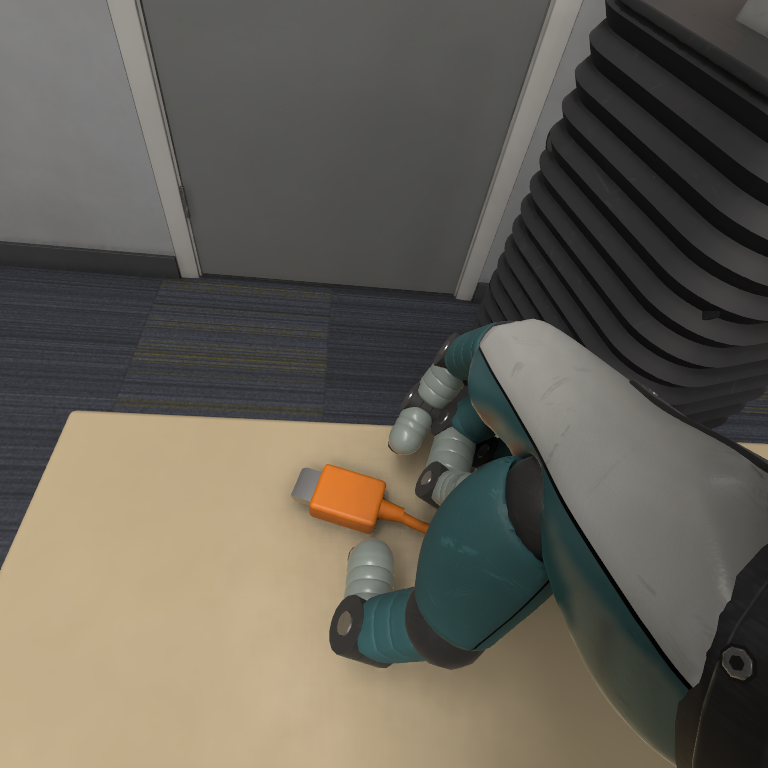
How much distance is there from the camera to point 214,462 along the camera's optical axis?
0.683 feet

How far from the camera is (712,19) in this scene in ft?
1.535

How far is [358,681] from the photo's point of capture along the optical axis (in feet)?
0.545

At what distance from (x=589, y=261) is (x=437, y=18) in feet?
2.211

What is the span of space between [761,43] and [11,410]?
1.430m

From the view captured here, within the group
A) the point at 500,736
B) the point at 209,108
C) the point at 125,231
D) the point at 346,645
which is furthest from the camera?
the point at 125,231

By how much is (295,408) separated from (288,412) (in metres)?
0.021

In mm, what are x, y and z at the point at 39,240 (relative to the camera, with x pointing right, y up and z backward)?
(-954, 397, -1308)

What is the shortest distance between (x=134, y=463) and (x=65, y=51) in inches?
45.70

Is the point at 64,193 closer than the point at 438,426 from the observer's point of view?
No

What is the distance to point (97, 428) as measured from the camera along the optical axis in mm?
211

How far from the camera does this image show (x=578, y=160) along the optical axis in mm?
603

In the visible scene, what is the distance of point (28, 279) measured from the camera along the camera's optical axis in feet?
4.392

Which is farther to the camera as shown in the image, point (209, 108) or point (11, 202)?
point (11, 202)

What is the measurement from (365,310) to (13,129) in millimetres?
935

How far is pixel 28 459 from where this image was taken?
1030 mm

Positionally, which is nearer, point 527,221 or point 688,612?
point 688,612

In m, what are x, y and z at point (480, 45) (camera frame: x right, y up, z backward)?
(0.199, 0.700, -0.976)

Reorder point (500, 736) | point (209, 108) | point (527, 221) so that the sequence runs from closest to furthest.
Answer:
1. point (500, 736)
2. point (527, 221)
3. point (209, 108)

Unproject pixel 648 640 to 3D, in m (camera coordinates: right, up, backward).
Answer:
(0.036, -0.035, -0.064)

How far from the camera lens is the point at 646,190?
1.676 ft

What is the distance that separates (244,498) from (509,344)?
0.133 metres

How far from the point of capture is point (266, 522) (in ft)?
0.641
